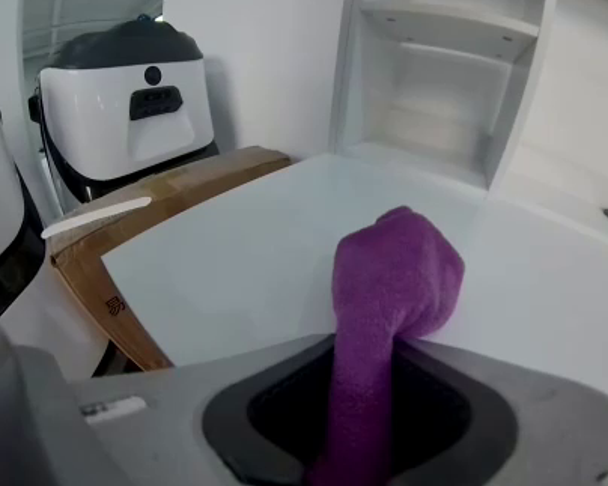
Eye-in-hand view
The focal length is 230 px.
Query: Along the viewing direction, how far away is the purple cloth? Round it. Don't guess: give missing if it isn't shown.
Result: about 10 cm
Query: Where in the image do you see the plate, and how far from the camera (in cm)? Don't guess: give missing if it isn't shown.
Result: missing
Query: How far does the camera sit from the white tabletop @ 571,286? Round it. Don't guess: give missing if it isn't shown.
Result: about 12 cm
